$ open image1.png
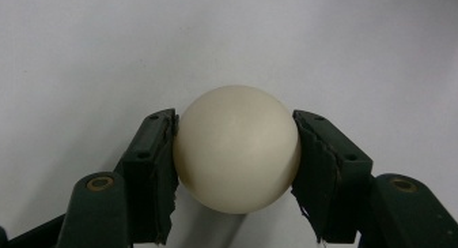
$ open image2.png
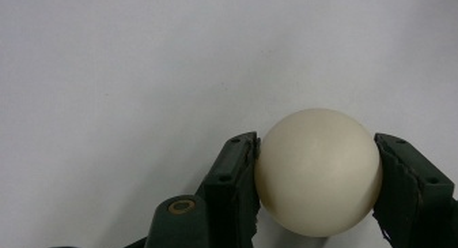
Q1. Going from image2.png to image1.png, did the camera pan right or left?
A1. Right

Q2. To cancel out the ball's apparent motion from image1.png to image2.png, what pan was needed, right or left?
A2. Right

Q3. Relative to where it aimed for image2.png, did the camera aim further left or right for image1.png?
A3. Right

